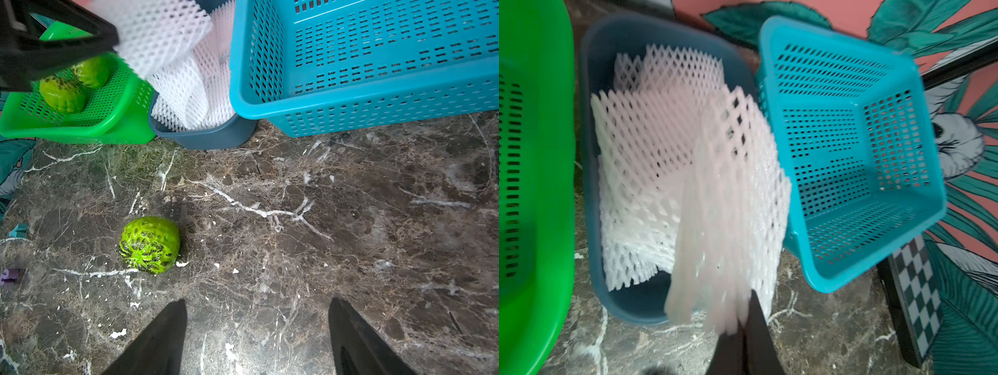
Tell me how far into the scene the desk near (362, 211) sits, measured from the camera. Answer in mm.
236 mm
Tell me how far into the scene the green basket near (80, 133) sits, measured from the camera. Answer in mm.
315 mm
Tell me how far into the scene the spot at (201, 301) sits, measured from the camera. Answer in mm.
275 mm
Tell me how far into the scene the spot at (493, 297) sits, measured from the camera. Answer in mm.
178 mm
